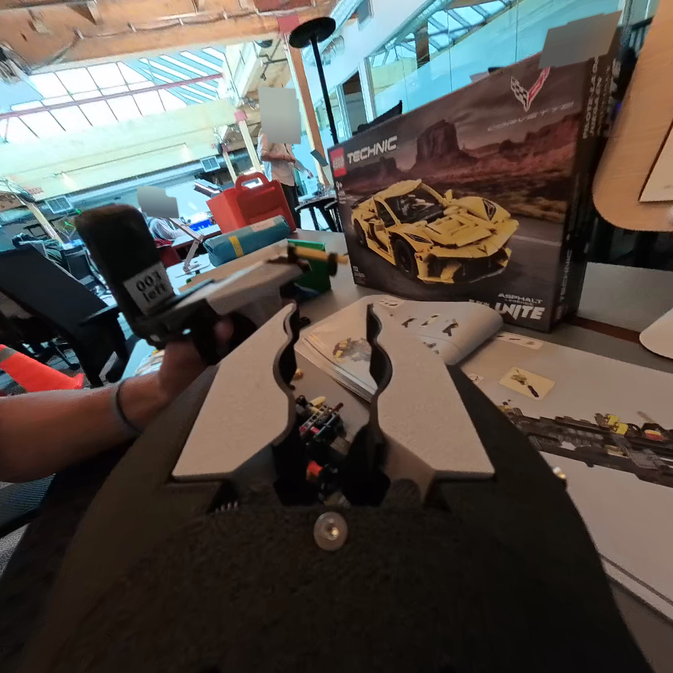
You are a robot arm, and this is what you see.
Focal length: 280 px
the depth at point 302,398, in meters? 0.31m from the camera.
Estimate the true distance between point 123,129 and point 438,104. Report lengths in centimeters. The distance is about 686cm.
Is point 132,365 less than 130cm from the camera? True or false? True.
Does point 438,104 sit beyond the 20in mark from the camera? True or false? False.
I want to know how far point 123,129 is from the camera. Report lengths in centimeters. 492cm from the camera.
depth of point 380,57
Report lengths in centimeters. The camera is 468cm from point 380,57.
